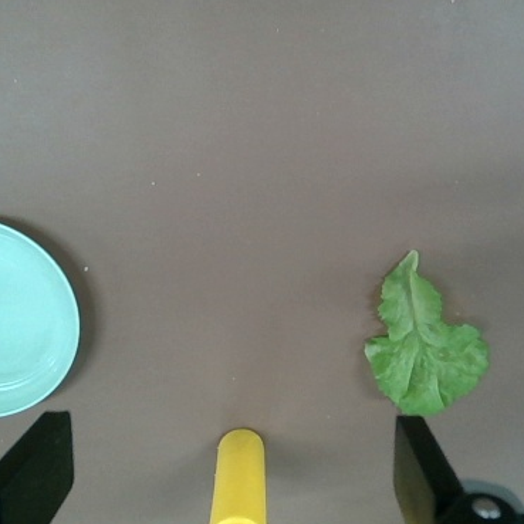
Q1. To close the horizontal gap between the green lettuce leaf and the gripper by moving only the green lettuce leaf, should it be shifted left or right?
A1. left

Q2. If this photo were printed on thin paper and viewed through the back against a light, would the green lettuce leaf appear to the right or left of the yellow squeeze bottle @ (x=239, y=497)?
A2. left

